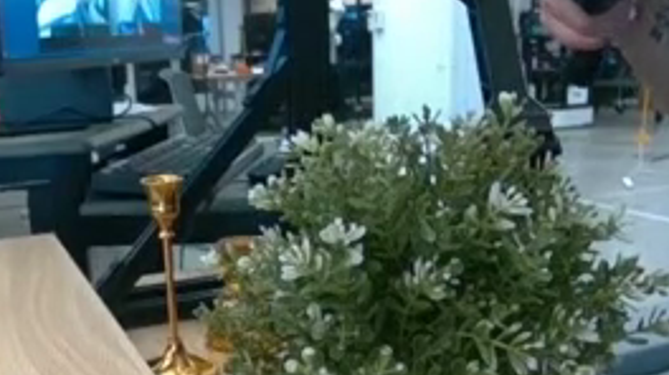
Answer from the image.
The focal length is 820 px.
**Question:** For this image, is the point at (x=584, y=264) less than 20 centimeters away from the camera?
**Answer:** no

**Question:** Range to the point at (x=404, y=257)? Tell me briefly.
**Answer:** It's roughly 32.6 centimeters from the lens.

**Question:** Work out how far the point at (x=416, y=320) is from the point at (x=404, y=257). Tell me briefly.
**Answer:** Roughly 2.6 centimeters in a straight line.

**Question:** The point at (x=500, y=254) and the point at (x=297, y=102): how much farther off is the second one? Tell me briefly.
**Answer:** 47.7 centimeters.

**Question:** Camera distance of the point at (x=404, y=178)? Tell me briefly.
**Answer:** The depth is 32.8 centimeters.

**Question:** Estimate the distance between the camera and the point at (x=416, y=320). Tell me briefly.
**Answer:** The depth is 33.0 centimeters.

